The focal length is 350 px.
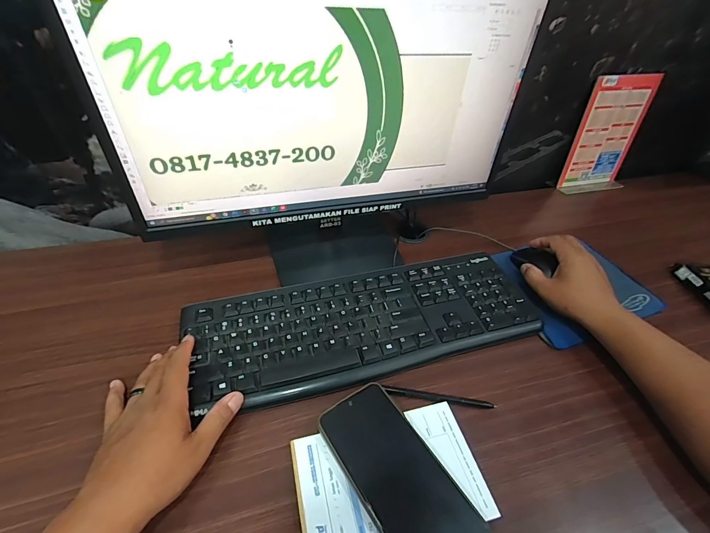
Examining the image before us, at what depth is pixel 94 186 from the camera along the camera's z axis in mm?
513

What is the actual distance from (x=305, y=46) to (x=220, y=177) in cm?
17.2

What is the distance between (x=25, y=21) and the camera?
0.38 metres

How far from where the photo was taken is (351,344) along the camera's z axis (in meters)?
0.41

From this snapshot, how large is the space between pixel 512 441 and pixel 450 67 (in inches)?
16.98

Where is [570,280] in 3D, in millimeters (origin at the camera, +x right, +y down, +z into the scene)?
(269, 17, 433)

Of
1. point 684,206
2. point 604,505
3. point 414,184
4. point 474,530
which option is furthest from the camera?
point 684,206

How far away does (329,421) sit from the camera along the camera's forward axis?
0.34 meters

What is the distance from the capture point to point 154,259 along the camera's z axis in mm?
520

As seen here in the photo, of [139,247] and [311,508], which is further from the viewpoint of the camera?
[139,247]

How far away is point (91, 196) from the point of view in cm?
52.3

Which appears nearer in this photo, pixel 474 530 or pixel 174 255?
pixel 474 530

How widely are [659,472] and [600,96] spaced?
61.1 centimetres

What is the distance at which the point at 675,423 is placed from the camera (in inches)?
14.02

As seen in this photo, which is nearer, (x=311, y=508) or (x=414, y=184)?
(x=311, y=508)

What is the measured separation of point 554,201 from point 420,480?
636mm

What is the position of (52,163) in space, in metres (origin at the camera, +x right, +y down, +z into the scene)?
(-0.415, -0.141, 0.477)

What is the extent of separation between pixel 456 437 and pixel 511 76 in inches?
16.88

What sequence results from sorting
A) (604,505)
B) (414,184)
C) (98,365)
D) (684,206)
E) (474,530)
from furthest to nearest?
1. (684,206)
2. (414,184)
3. (98,365)
4. (604,505)
5. (474,530)

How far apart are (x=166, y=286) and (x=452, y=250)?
436 mm

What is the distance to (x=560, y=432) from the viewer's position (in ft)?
1.20

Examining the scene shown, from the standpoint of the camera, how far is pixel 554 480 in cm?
33.4

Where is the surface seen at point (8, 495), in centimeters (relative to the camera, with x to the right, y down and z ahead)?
(-30.1, 19.9, 30.2)
